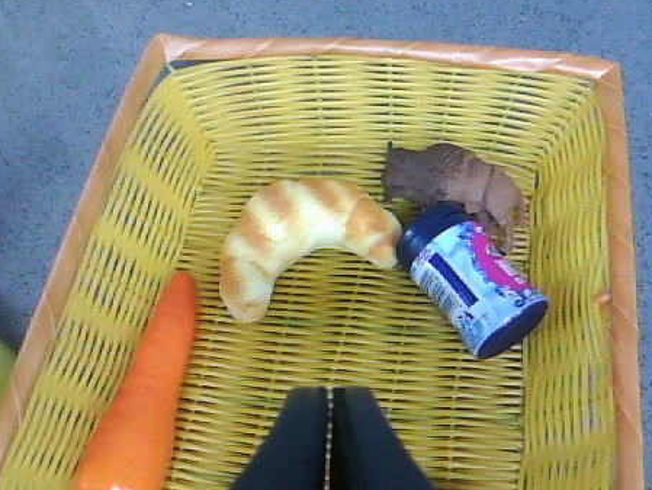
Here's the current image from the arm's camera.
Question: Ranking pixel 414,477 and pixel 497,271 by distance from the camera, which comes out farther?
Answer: pixel 497,271

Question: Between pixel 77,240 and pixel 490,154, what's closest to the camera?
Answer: pixel 77,240

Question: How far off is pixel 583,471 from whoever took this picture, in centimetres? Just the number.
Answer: 32.8

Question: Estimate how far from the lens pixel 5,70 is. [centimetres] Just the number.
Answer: 55.8

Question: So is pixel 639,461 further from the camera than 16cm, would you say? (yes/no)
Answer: Yes

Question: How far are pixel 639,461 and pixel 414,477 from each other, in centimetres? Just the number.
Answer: 26.6

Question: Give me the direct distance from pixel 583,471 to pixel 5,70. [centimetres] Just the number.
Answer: 49.2

